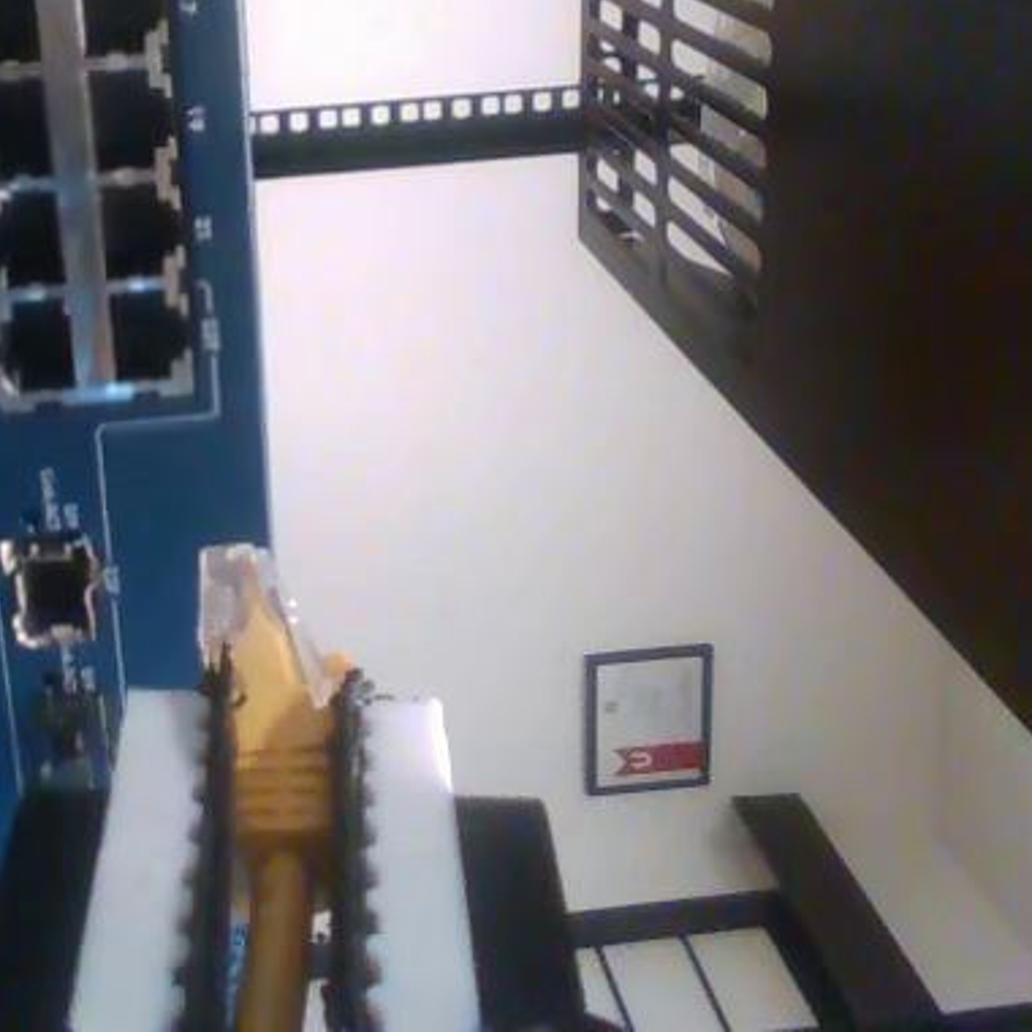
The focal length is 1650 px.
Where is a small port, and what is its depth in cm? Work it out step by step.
Location: (52, 568)
Edge pixels: (16, 596), (98, 579)
Apparent size = sqrt((98 - 16)^2 + (596 - 579)^2) = 84 px
Real size: about 1.1 cm
Distance from the camera = focal length * real size / apparent size = 1650 * 1.1 / 84 = 21.6 cm
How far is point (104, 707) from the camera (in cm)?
23.1
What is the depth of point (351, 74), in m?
2.239
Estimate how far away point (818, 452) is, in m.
0.424
